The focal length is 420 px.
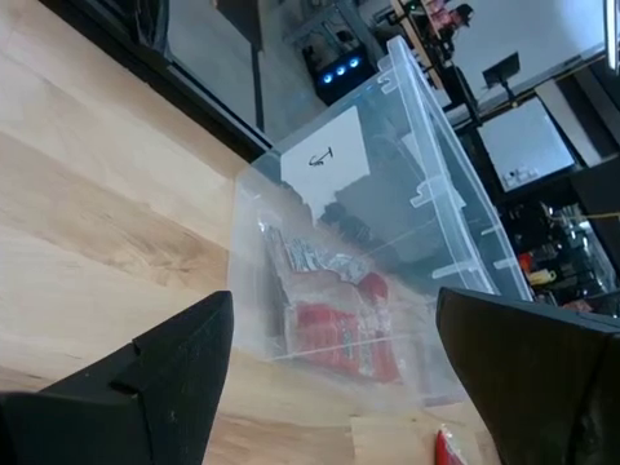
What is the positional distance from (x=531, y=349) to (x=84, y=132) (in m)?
0.231

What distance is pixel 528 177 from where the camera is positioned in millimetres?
3488

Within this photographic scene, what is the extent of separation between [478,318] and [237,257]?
0.220 meters

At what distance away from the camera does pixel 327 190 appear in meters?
0.254

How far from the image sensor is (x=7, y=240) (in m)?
0.167

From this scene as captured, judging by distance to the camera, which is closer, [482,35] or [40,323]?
[40,323]

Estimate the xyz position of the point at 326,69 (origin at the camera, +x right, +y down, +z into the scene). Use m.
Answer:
(0.112, -1.160, 2.984)

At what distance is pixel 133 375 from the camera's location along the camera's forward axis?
0.063 m

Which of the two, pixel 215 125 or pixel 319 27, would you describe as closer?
pixel 215 125

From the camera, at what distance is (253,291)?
288 mm

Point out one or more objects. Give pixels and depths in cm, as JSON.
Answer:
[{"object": "bin floor", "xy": [333, 339], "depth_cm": 23.5}]

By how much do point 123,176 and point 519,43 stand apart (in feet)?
14.060

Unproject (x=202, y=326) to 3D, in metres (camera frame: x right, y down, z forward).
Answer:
(-0.022, 0.019, 0.083)

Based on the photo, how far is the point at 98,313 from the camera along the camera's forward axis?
0.618 ft

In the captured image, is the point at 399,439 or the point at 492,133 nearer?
the point at 399,439

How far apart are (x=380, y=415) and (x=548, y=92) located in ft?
14.039

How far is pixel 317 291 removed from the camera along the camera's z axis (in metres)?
0.248

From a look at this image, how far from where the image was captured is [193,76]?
0.985 ft
